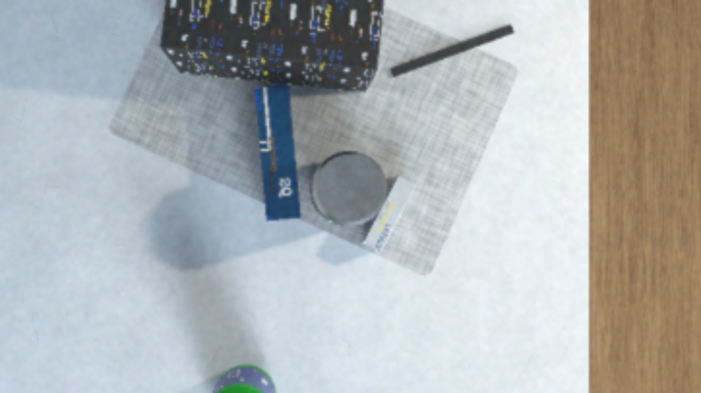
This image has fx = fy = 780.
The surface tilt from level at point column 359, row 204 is 0°.
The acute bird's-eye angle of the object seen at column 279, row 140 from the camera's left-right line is 85°.
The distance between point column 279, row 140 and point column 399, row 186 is 13.8 cm.
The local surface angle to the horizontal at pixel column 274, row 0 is 0°.
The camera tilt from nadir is 4°.
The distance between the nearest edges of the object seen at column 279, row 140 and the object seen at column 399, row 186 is 7.1 cm.
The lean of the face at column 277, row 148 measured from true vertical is 90°.
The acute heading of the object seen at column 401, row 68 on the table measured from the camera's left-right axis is 21°.
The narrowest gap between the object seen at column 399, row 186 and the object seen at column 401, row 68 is 11.3 cm.
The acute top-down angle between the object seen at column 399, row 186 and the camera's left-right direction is 62°.
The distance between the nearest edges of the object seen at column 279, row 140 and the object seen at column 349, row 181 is 1.3 cm.
